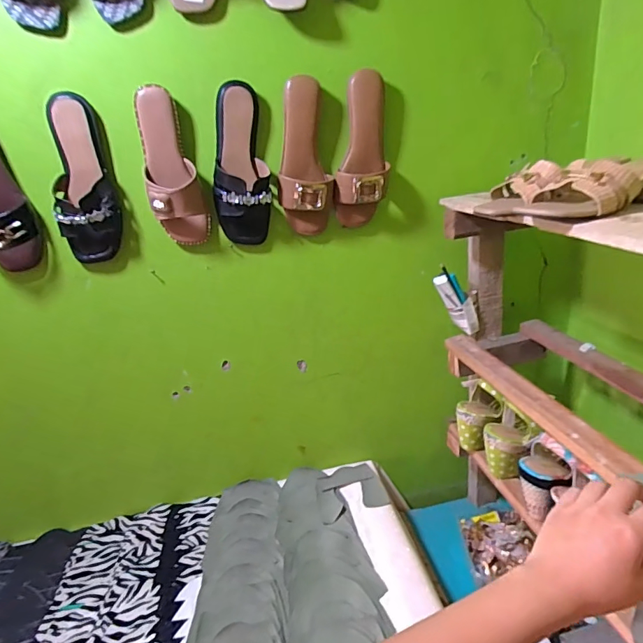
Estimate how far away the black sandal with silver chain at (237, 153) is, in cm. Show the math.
Edge pixels: (242, 81), (242, 245)
Real span ≈ 27.1 cm
Span in pixels = 245 − 81 = 164 px
Focal length ≈ 450 px
Distance = focal length × real span ÷ span in pixels = 450 × 27.1 ÷ 164 = 74.4 cm
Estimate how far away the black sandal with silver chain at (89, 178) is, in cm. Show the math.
Edge pixels: (78, 94), (90, 264)
Real span ≈ 26.9 cm
Span in pixels = √((90 − 78)² + (264 − 94)²) = 170 px
Distance = focal length × real span ÷ span in pixels = 450 × 26.9 ÷ 170 = 71.2 cm
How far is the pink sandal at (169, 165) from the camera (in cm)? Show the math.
Edge pixels: (140, 88), (192, 245)
Real span ≈ 26.4 cm
Span in pixels = √((192 − 140)² + (245 − 88)²) = 165 px
Distance = focal length × real span ÷ span in pixels = 450 × 26.4 ÷ 165 = 72.0 cm
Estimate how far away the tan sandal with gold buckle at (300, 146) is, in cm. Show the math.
Edge pixels: (305, 75), (305, 236)
Real span ≈ 27.0 cm
Span in pixels = 236 − 75 = 161 px
Distance = focal length × real span ÷ span in pixels = 450 × 27.0 ÷ 161 = 75.5 cm
